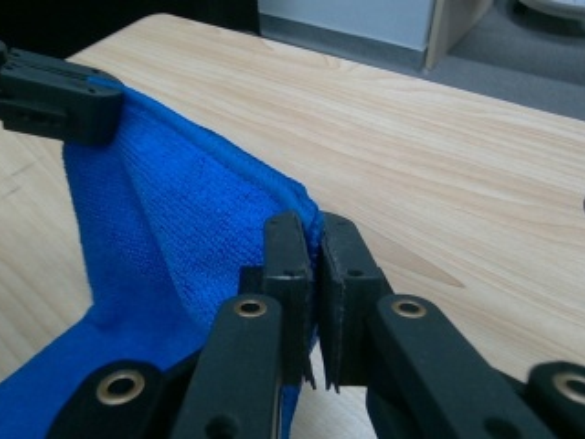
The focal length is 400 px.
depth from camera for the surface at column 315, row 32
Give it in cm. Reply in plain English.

The camera is separated from the surface at column 315, row 32 by 161.3cm.

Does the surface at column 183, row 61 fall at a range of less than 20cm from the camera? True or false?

false

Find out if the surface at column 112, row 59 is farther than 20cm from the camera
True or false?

true

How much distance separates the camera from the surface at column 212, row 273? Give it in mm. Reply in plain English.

The surface at column 212, row 273 sits 112mm from the camera.

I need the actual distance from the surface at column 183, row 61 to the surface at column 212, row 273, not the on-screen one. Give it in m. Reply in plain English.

The Euclidean distance from the surface at column 183, row 61 to the surface at column 212, row 273 measures 0.381m.

